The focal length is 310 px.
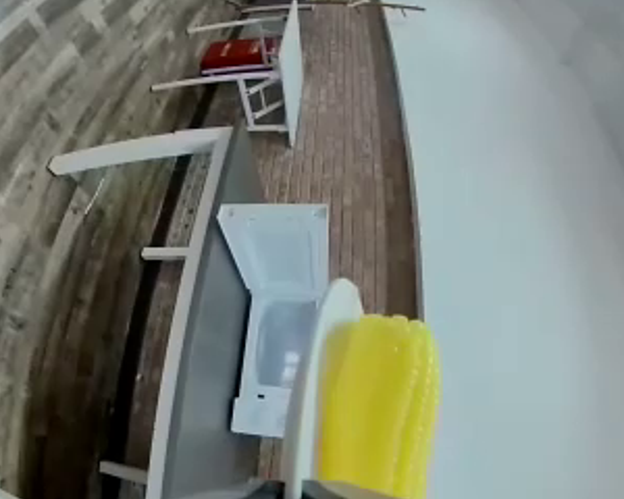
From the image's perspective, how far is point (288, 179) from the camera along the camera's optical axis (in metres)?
1.827

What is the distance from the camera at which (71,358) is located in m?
1.008

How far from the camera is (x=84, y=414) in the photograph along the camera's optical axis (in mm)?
1018

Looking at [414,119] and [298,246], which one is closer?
[298,246]

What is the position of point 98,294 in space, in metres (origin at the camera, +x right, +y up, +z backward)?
(-0.943, -0.155, -1.217)

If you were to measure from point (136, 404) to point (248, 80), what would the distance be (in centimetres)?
175.1

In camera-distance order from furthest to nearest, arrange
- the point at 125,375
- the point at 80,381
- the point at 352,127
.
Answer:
the point at 352,127 → the point at 125,375 → the point at 80,381

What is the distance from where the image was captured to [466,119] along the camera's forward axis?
187.2 cm

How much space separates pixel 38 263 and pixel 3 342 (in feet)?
1.003

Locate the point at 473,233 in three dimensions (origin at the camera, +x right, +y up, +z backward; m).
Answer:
(0.771, 0.100, -1.465)

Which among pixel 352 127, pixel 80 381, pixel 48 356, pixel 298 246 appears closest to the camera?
pixel 298 246

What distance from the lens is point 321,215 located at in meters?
0.680

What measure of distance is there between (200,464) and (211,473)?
3.23 inches

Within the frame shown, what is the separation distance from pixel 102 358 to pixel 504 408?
1.773 m

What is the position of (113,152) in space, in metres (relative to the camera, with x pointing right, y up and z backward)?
(-0.631, 0.345, -0.937)

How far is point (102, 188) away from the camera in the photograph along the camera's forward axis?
4.172ft

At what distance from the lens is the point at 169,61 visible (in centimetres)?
176.9

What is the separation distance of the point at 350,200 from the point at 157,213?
1084 millimetres

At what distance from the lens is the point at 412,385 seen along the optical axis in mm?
123

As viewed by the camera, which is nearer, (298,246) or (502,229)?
(298,246)

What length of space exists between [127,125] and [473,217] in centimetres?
173.5

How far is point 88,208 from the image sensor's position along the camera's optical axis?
117.8cm
